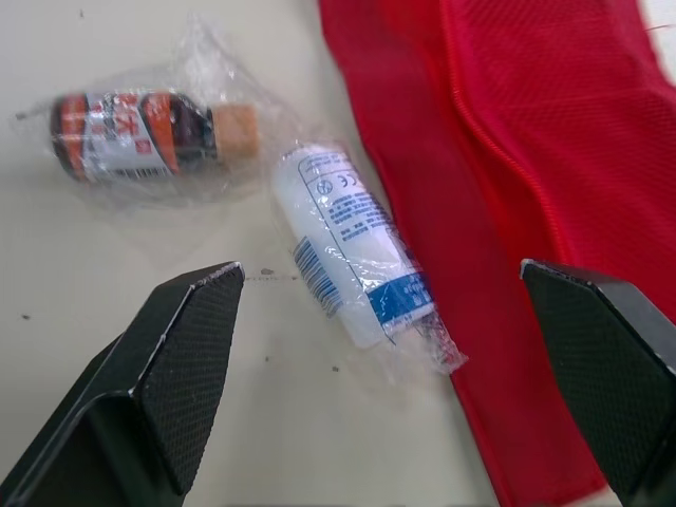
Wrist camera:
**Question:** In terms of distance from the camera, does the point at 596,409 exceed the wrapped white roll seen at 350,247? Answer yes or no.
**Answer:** no

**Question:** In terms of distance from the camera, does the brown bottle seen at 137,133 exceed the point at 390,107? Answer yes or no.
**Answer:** no

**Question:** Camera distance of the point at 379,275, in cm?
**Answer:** roughly 12.2 cm

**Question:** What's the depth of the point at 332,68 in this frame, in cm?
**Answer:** roughly 17.4 cm

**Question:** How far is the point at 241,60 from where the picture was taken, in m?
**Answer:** roughly 0.167 m

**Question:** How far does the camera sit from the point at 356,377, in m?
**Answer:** roughly 0.127 m

